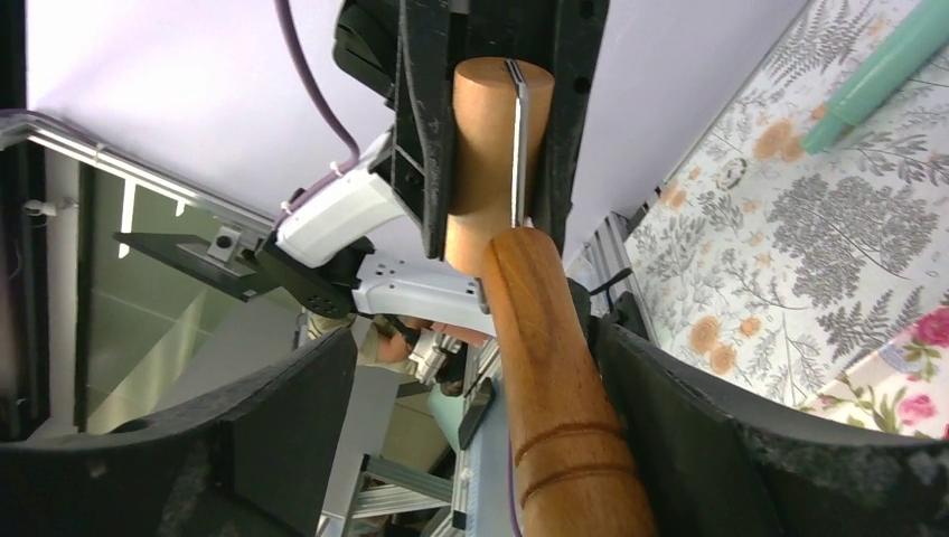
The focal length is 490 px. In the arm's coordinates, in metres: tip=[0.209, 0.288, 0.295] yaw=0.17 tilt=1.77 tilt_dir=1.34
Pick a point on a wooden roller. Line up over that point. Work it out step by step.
Wooden roller: at (581, 495)
Going straight down, the gripper lands: right of the picture
Offset right in the picture: about 0.008 m (measured parallel to the ground, though from here the point appears left of the landing spot)
Offset up in the picture: about -0.058 m
Picture right, in the arm's axes = (cos(yaw), sin(yaw)) = (cos(0.17), sin(0.17)) = (0.986, 0.169)
Picture up, in the arm's axes = (-sin(yaw), cos(yaw)) = (-0.169, 0.986)
Move = offset right * picture right + offset up * picture up = 0.008 * (0.986, 0.169) + (-0.058) * (-0.169, 0.986) = (0.018, -0.056) m
Target = tip + move = (0.209, 0.288) + (0.018, -0.056) = (0.227, 0.232) m
Length of the move = sqrt(0.018^2 + (-0.056)^2) = 0.059 m
Already lined up (within 0.02 m)? 0.059 >= 0.02, so no
